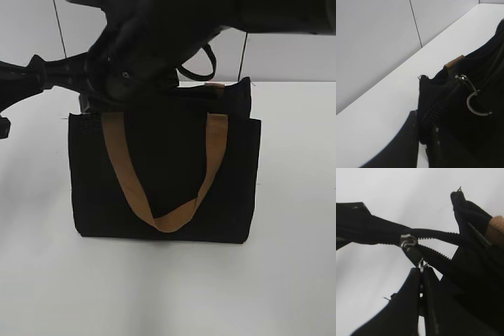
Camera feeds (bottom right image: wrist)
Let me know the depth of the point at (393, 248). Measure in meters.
about 0.336 m
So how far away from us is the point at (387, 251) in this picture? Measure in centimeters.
about 33.9 cm
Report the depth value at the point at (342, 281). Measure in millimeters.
about 366 mm
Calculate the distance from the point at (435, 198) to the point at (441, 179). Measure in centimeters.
about 4.0 cm
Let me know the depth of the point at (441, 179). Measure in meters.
about 0.325 m
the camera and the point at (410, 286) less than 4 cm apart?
no
